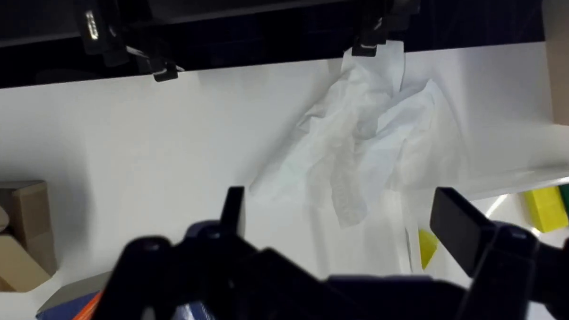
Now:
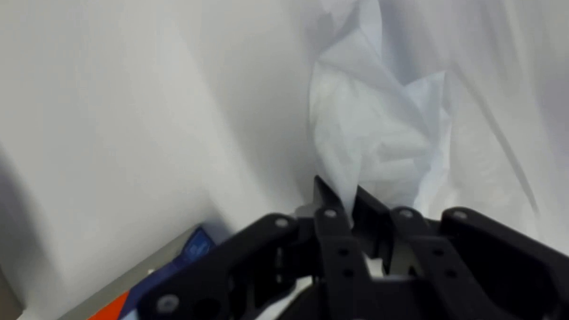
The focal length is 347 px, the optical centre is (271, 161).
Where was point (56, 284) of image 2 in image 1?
[85, 259]
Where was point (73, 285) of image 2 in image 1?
[96, 262]
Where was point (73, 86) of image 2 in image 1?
[142, 157]
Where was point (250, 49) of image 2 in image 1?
[239, 169]
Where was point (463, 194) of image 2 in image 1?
[318, 265]
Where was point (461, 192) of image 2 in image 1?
[318, 263]
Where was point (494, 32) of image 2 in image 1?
[346, 196]
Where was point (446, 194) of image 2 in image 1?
[311, 263]
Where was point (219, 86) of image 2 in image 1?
[218, 181]
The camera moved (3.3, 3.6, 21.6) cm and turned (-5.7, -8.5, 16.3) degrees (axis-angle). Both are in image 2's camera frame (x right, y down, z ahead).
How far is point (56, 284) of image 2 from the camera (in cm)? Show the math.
Match in image 1: (85, 259)
Lens distortion: small
Corrected for the turn = (85, 259) rotated by (5.7, 8.5, -16.3) degrees = (177, 255)
Disparity in x = 177 - 56 = 121 px
Pixels from centre = 177 - 271 = -94 px
Depth = (focal length × move right - pixels from centre × move ahead) / disparity = (347 × 3.3 - (-94) × 21.6) / 121 = (1145.1 - (-2030.4)) / 121 = 3175.5 / 121 = 26.2 cm
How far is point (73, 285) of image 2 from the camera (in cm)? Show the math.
Match in image 1: (96, 262)
Lens distortion: small
Corrected for the turn = (96, 262) rotated by (5.7, 8.5, -16.3) degrees = (187, 256)
Disparity in x = 187 - 73 = 114 px
Pixels from centre = 187 - 271 = -84 px
Depth = (focal length × move right - pixels from centre × move ahead) / disparity = (347 × 3.3 - (-84) × 21.6) / 114 = (1145.1 - (-1814.4)) / 114 = 2959.5 / 114 = 26.0 cm
